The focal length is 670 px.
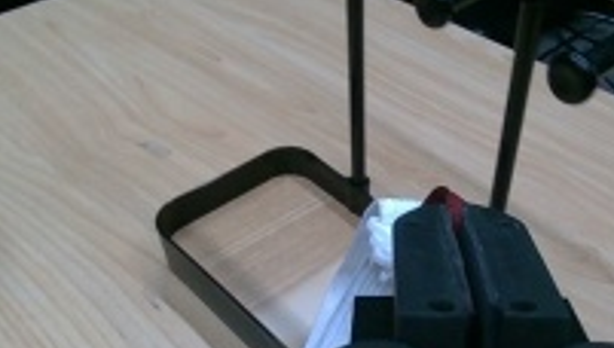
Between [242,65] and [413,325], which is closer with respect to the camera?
[413,325]

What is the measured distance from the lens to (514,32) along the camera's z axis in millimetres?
1664

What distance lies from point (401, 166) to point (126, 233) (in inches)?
6.67

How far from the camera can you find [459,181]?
41.1 centimetres

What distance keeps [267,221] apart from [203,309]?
0.062 metres

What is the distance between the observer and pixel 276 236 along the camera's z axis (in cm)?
36.7

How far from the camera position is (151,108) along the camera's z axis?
47.9cm

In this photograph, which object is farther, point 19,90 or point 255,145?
point 19,90

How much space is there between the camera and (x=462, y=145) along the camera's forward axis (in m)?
0.440

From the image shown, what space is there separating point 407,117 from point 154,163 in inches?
6.72

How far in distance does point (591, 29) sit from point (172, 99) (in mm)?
1637

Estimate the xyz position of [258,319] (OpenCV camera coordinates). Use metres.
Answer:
(-0.021, 0.066, 0.301)

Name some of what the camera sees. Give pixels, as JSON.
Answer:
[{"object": "white strap", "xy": [343, 291]}]

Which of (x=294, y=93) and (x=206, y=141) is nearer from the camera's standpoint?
(x=206, y=141)

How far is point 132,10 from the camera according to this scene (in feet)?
1.930

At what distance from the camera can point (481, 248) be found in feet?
0.300

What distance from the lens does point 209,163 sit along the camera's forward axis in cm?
43.1

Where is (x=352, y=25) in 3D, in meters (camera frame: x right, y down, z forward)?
(0.021, -0.065, 0.300)
